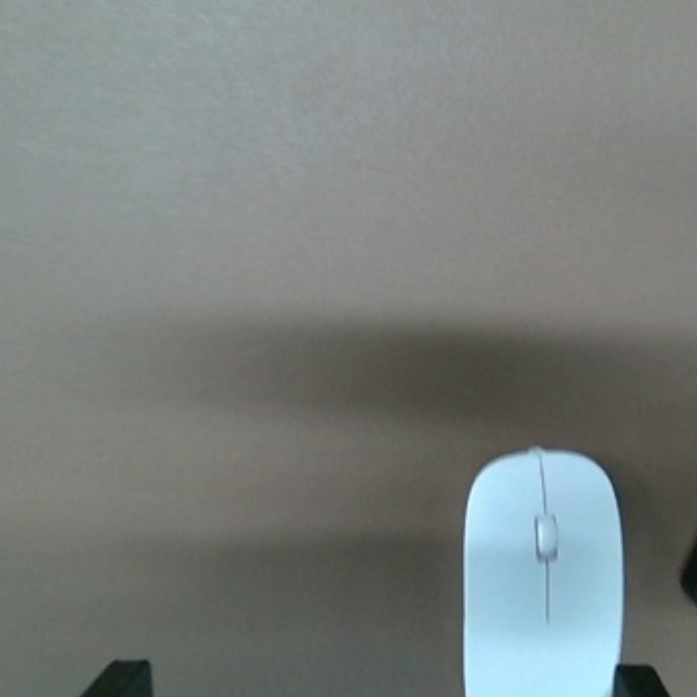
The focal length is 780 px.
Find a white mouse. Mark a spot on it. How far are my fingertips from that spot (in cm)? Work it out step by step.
Where the fingertips would meet: pixel (384, 682), depth ≈ 16.4 cm
White mouse: pixel (540, 530), depth ≈ 27.6 cm
Ahead = object depth − fingertip depth = 27.6 − 16.4 = 11.2 cm
Right of the fingertips ≈ 4.8 cm
Down from the fingertips ≈ -1.2 cm
Total distance = √(ahead² + right² + down²) = √(11.2² + 4.8² + (-1.2)²) = 12.2 cm
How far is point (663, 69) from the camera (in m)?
0.26
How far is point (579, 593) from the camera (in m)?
0.28
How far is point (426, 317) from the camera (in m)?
0.27
